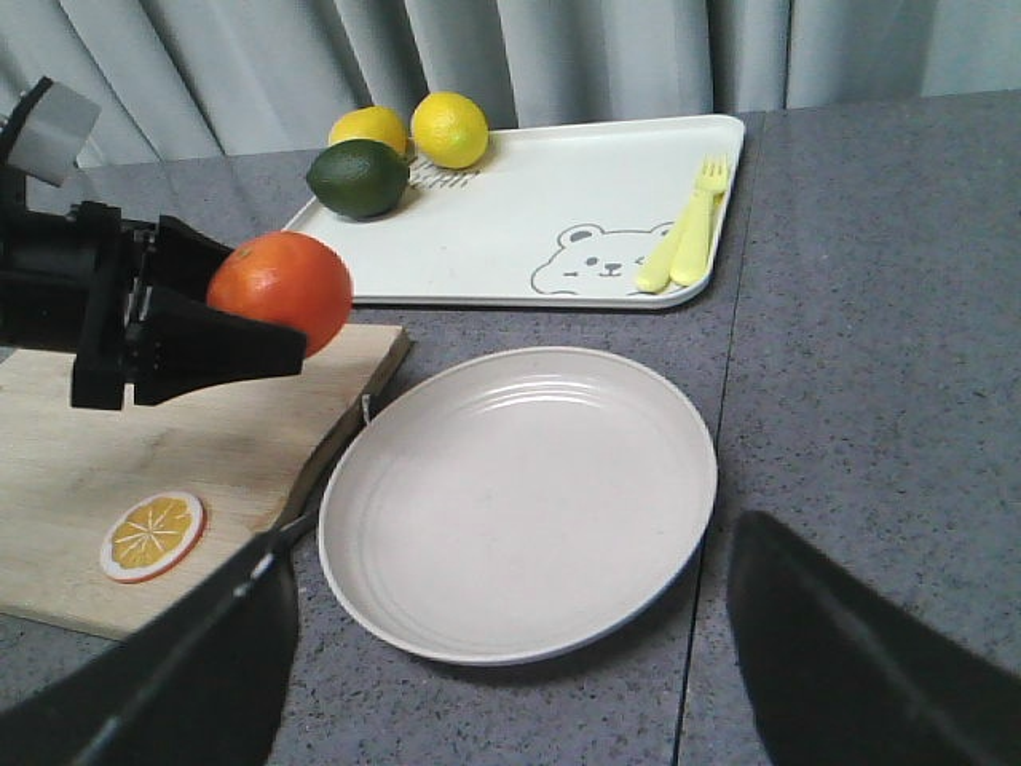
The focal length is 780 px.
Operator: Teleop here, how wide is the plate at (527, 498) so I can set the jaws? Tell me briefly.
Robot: Somewhere near 0.190 m.
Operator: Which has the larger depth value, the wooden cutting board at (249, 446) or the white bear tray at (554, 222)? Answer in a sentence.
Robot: The farther one is the white bear tray.
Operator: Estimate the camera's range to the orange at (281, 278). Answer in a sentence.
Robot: I'd estimate 0.372 m.
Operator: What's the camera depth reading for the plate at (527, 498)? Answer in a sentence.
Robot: It's 0.402 m away.
